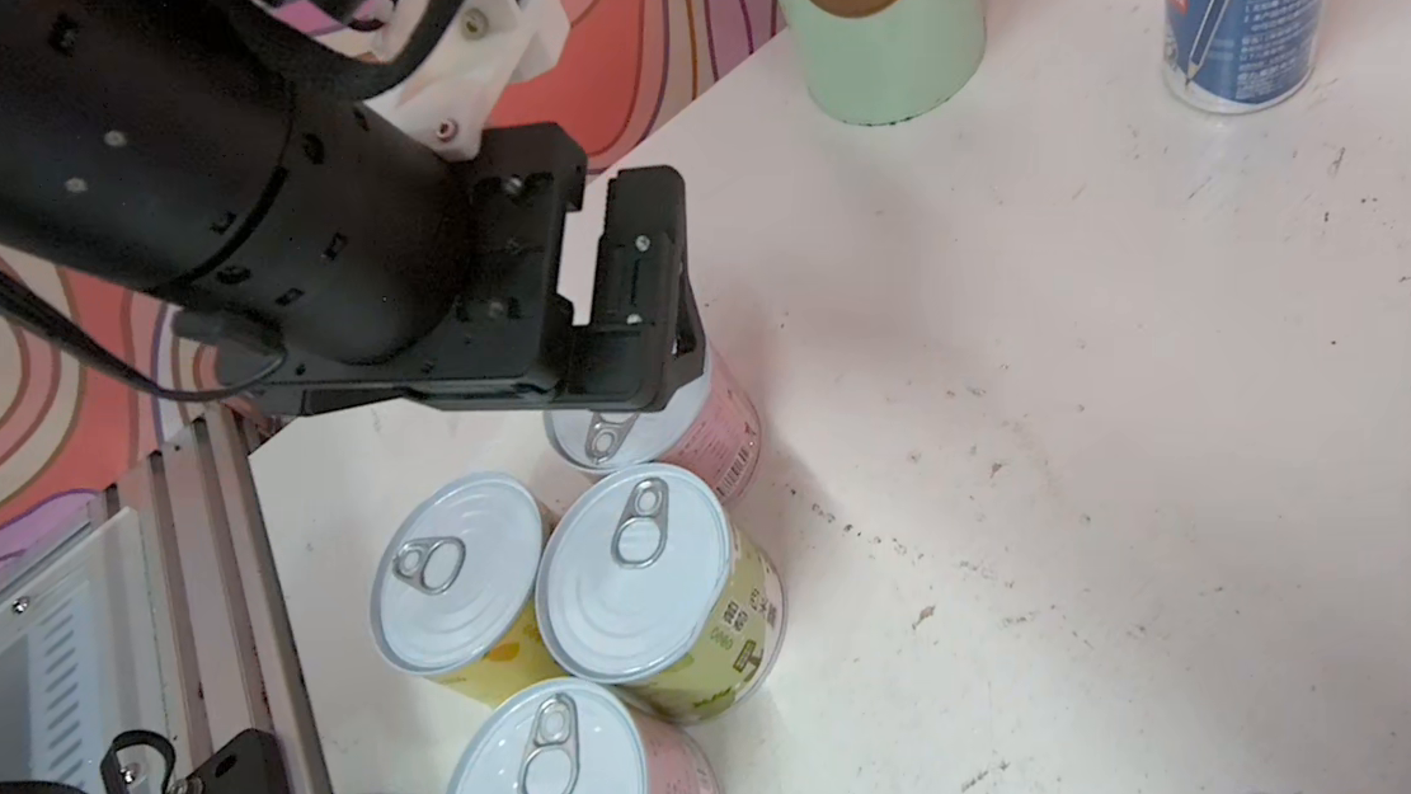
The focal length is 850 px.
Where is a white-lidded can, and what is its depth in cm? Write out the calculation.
Pixel: (662, 597)
Opposite edges: (575, 503), (737, 700)
Apparent span = √((737 − 575)² + (700 − 503)²) = 255 px
Actual span ≈ 9.1 cm
Distance from the camera = focal length × actual span / apparent span = 850 × 9.1 / 255 = 30.3 cm
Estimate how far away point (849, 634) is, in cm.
33.2
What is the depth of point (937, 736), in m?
0.304
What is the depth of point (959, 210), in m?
0.426
